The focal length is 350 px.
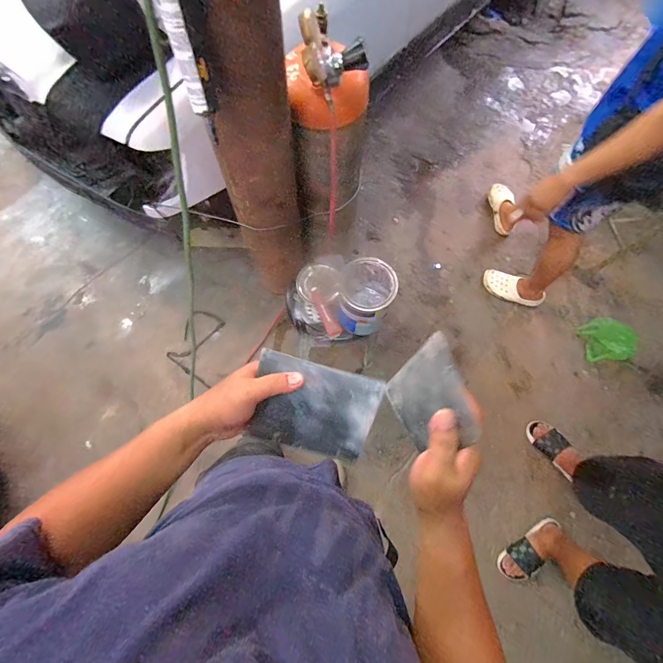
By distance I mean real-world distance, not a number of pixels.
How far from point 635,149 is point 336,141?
29.57 inches

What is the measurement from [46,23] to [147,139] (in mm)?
322

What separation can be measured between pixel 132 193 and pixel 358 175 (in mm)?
828

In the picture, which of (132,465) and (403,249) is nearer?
(132,465)

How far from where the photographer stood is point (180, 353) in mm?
1537

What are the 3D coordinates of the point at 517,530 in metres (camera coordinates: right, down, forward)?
(0.720, 0.767, 1.353)

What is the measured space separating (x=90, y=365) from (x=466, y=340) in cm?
177.3

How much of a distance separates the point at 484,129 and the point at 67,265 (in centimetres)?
240.3

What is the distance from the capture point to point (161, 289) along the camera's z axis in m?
1.667

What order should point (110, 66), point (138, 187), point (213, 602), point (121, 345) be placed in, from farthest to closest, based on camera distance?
point (121, 345), point (138, 187), point (110, 66), point (213, 602)

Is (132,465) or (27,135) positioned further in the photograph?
(27,135)

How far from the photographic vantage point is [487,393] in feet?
5.745

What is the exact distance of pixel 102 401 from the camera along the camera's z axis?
1577 mm

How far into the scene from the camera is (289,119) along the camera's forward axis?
91.9cm

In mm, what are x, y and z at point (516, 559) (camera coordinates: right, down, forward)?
(709, 871, 1340)

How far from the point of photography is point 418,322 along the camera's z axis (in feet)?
5.865

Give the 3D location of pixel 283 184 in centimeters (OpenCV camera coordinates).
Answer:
(-15.0, -45.9, 109.6)

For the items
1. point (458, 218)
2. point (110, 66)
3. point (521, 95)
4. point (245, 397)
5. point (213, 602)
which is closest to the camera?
point (213, 602)

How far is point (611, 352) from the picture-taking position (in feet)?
5.337

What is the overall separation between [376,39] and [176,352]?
1529mm

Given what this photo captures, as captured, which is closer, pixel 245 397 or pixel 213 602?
pixel 213 602

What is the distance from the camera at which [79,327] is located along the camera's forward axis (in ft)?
5.302

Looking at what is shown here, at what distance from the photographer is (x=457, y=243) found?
171.0 cm
